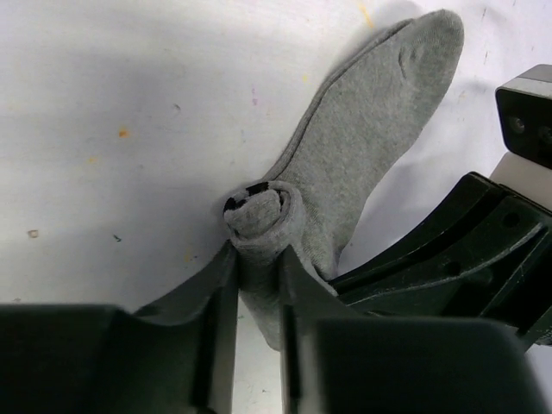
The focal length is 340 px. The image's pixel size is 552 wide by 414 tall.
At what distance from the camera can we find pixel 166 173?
13.1 centimetres

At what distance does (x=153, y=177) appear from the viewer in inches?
5.05

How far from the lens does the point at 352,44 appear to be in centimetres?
17.9

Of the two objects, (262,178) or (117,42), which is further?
(262,178)

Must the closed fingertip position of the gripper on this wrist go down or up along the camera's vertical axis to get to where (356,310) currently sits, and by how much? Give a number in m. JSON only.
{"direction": "down", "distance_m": 0.034}

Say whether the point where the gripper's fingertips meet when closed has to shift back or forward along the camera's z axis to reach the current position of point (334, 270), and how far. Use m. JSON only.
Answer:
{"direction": "forward", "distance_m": 0.051}

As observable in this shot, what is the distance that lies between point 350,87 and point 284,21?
5.3 cm

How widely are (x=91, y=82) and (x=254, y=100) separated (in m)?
0.07

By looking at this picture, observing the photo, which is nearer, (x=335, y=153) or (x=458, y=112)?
(x=335, y=153)

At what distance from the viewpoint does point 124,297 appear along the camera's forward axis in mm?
133

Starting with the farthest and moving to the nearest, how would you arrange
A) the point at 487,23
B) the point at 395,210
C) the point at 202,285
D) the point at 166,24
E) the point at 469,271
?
the point at 487,23 > the point at 395,210 > the point at 469,271 > the point at 166,24 > the point at 202,285

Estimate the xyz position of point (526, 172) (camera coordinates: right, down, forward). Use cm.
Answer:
(13.4, -2.0, 17.7)

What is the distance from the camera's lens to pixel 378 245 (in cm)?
25.0

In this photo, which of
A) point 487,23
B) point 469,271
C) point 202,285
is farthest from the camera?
point 487,23

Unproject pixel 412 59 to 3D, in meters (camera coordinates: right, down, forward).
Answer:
(0.082, -0.089, 0.199)

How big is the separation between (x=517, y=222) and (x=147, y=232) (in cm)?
15.8

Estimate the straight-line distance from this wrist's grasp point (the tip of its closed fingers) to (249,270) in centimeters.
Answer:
1.2

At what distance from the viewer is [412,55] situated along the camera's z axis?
198mm

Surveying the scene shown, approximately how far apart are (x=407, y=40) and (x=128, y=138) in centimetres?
16.5

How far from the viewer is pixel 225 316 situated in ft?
0.33

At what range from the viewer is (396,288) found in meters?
0.16

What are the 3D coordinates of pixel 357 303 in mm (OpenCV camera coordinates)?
(41, 47, 167)

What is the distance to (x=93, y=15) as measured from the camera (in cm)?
10.3

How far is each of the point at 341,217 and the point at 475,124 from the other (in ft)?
0.65

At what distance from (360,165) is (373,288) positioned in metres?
0.07

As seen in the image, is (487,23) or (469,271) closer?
(469,271)

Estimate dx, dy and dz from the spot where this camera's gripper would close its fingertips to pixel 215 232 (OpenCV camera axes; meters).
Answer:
(-0.021, -0.007, 0.004)
